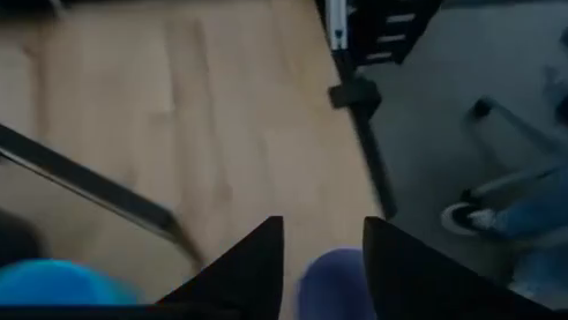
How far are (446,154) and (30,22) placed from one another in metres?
1.138

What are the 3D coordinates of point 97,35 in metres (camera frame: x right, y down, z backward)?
(-0.214, -0.143, -0.438)

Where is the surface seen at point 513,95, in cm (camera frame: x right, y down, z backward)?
(81.8, -23.1, -130.7)

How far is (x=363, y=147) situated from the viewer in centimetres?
41.4

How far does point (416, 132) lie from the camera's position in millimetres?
1231

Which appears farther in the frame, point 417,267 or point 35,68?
point 35,68

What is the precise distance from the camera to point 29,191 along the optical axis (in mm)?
351

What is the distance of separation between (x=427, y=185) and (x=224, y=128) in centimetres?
93.3

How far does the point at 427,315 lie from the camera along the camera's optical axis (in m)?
0.066

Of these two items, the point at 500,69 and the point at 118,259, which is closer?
the point at 118,259

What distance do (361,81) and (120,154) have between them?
0.278m

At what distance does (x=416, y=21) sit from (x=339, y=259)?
1.418 ft

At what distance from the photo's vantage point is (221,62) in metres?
0.438

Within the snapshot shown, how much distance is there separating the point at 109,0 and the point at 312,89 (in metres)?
0.267

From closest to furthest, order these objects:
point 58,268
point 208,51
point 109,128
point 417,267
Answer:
point 417,267, point 58,268, point 109,128, point 208,51

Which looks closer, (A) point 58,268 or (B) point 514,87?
(A) point 58,268

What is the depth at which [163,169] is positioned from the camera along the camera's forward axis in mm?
382

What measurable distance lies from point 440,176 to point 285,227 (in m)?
0.955

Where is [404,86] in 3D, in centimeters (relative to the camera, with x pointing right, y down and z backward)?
(42.0, -25.6, -129.2)

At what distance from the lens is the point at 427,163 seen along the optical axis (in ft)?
3.924

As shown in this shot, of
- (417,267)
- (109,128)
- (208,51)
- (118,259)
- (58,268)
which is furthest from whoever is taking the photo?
(208,51)

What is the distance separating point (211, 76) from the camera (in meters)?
0.430

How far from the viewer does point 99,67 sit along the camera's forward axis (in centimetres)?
42.2
